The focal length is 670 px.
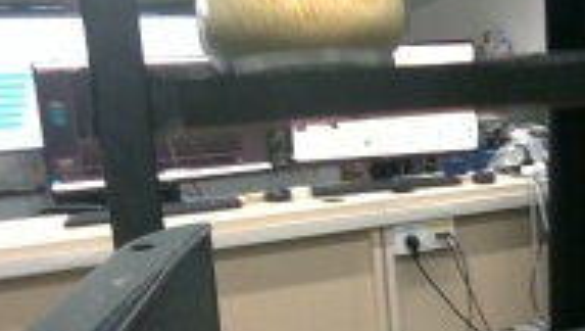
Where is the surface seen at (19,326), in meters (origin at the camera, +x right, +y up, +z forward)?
(-0.506, -0.308, 1.364)

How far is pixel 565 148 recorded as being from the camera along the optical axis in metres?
1.43

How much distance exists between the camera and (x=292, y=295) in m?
1.45

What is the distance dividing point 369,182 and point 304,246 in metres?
0.36

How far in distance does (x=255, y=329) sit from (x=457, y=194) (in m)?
0.55

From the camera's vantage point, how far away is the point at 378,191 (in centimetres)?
164.3

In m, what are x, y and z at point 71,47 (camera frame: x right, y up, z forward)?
(-1.184, 0.641, 4.026)

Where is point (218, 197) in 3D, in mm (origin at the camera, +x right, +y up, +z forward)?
(-184, -87, 1815)

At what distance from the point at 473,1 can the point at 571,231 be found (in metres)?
4.39

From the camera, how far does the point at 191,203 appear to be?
1718 mm

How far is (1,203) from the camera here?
407.2 cm

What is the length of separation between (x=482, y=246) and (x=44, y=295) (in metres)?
0.94

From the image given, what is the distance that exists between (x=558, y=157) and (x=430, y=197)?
31.0 centimetres

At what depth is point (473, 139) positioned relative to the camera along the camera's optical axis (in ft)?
6.48

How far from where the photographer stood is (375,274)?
1.48 metres

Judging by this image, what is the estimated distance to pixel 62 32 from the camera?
401.8cm

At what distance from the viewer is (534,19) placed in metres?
4.80

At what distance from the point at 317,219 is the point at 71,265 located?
1.579ft
